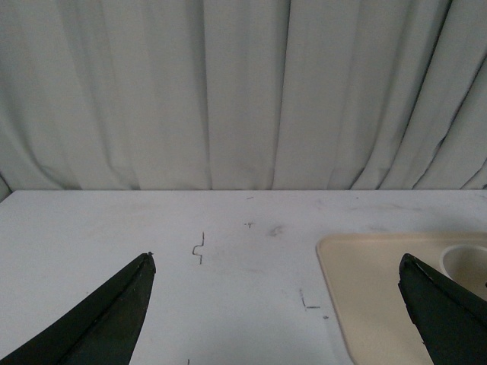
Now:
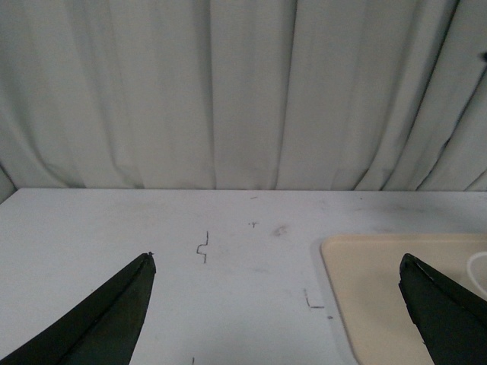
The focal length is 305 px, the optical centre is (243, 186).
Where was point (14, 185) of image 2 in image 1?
[9, 188]
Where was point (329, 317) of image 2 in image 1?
[325, 317]
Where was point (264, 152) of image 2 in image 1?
[260, 152]
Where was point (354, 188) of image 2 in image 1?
[350, 188]
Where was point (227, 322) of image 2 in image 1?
[223, 323]
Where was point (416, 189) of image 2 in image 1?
[412, 188]
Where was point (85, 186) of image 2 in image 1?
[81, 188]
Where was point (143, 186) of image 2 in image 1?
[139, 187]
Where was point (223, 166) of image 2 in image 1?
[219, 167]
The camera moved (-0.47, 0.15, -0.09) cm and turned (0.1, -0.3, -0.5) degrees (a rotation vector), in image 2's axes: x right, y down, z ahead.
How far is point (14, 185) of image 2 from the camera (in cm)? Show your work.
Same point in image 1: (9, 188)
Lens distortion: small
Corrected for the turn = (9, 188) rotated by (-0.1, 0.3, 0.5) degrees = (12, 186)
Parallax in x = 12 - 14 = -2 px, too small to triangulate
Depth ≈ 60.9 cm
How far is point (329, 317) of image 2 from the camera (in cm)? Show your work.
Same point in image 1: (325, 317)
Lens distortion: small
Corrected for the turn = (325, 317) rotated by (-0.1, 0.3, 0.5) degrees = (326, 319)
Parallax in x = 326 - 329 = -3 px, too small to triangulate
Depth ≈ 36.6 cm
